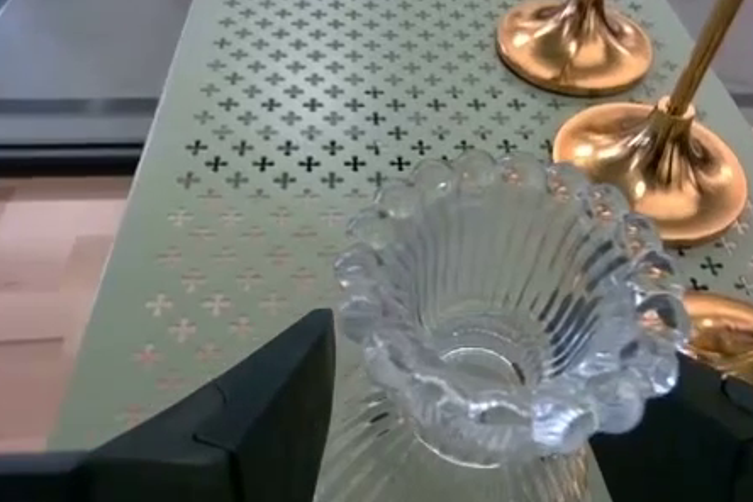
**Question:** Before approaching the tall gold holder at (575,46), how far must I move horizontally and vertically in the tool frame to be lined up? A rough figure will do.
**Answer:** 2 in to the right / 2 in up

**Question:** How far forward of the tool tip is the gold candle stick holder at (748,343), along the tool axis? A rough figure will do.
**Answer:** 1 in

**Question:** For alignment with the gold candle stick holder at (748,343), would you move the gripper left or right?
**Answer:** right

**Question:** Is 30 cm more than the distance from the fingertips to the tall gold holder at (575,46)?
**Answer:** yes

